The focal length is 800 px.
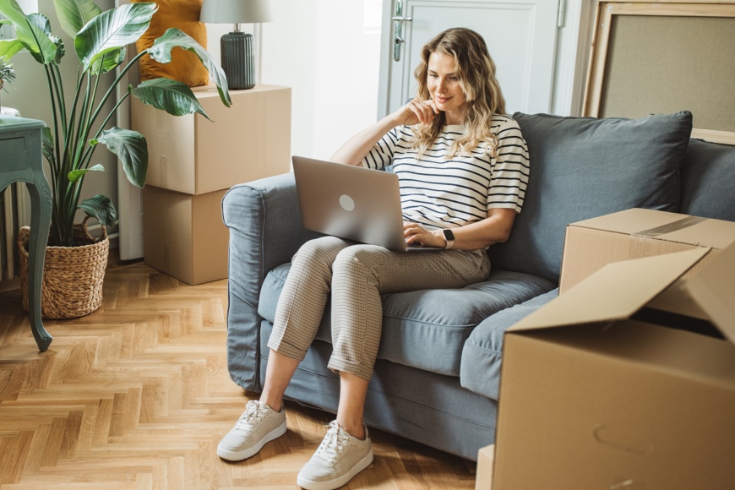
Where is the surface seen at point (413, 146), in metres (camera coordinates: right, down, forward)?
(0.13, -0.29, 2.34)

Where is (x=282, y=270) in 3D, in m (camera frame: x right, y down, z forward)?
(-0.23, 0.07, 2.15)

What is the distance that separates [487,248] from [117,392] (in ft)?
3.71

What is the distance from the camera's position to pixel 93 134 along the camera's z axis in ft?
11.0

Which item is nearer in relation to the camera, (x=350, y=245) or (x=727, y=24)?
(x=350, y=245)

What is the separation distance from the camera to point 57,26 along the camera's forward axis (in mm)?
3126

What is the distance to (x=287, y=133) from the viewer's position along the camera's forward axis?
11.4ft

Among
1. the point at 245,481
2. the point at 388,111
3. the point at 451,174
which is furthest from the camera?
the point at 388,111

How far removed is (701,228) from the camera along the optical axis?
157 cm

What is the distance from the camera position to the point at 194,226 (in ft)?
10.5

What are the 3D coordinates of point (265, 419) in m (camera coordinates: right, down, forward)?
(-0.26, 0.44, 2.02)

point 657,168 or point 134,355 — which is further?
point 134,355

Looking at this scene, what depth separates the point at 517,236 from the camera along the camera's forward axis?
7.34ft

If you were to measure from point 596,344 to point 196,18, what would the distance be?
286 centimetres

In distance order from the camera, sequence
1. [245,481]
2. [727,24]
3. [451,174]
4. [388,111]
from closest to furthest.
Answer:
[245,481] → [451,174] → [727,24] → [388,111]

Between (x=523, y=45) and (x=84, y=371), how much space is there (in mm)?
2321

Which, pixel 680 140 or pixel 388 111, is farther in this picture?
pixel 388 111

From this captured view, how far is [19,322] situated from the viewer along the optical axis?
109 inches

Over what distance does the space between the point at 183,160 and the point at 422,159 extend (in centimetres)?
122

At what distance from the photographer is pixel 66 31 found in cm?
282

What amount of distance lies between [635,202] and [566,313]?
1410 mm

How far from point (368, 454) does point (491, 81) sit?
1.07 metres

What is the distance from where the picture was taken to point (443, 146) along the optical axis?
7.51 ft
